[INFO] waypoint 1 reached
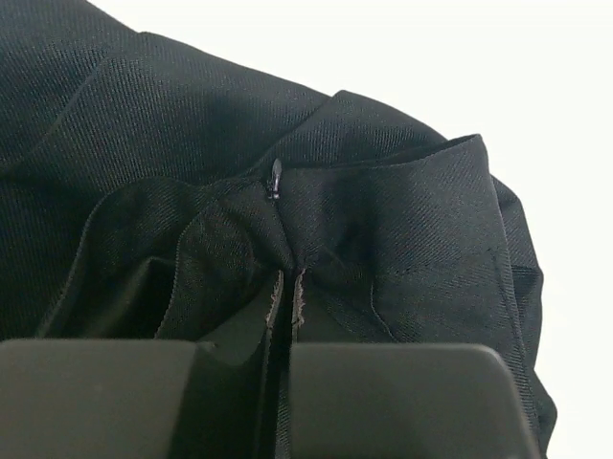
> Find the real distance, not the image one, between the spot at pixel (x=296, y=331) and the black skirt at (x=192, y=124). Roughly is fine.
Somewhere around 3 in.
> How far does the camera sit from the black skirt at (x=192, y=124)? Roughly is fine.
Roughly 5 in from the viewpoint.
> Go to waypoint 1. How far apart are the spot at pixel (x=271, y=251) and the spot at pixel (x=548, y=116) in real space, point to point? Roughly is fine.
Approximately 5 in.
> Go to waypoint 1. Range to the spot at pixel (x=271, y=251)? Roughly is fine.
Close to 5 in.
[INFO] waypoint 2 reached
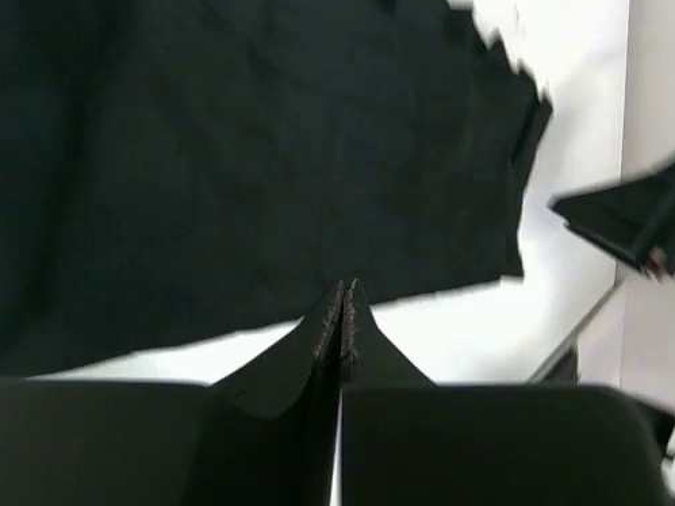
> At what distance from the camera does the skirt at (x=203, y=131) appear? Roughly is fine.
10 in, roughly.
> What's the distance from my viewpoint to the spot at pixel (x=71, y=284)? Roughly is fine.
9 in, roughly.
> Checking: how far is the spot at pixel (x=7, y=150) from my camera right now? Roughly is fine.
Depth: 8 in.
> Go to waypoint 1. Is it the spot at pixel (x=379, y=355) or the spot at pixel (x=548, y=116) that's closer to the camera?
Closer: the spot at pixel (x=379, y=355)
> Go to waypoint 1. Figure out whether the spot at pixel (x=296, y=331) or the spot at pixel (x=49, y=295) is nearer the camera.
The spot at pixel (x=296, y=331) is nearer the lens.
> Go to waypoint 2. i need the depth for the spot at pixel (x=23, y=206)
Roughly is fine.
Maybe 9 in.
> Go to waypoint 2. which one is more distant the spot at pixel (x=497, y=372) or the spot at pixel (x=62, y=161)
The spot at pixel (x=497, y=372).
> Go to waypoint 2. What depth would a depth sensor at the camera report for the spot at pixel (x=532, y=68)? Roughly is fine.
Somewhere near 19 in.
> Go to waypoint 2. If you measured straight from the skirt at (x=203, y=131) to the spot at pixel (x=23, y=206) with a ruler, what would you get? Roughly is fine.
The distance is about 3 in.
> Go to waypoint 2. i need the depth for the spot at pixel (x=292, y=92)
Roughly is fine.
The spot at pixel (x=292, y=92) sits about 12 in away.
